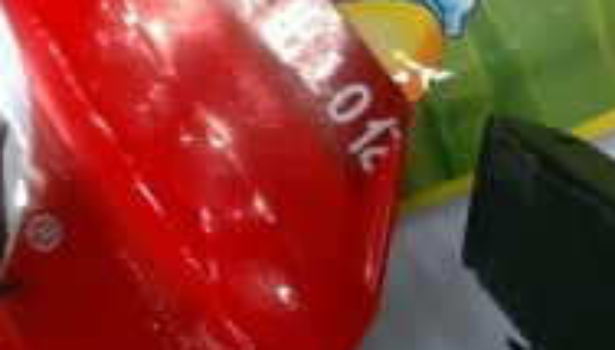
* **lens-to-point at column 191, row 332 distance (metres):** 0.101
* **farther from viewpoint the point at column 567, row 289 vs the point at column 420, row 328:** point at column 420, row 328
* **the point at column 404, row 279 / the point at column 469, row 263 distance (metres):** 0.010
* **front-most of the point at column 469, row 263, the point at column 541, row 220:** point at column 541, row 220
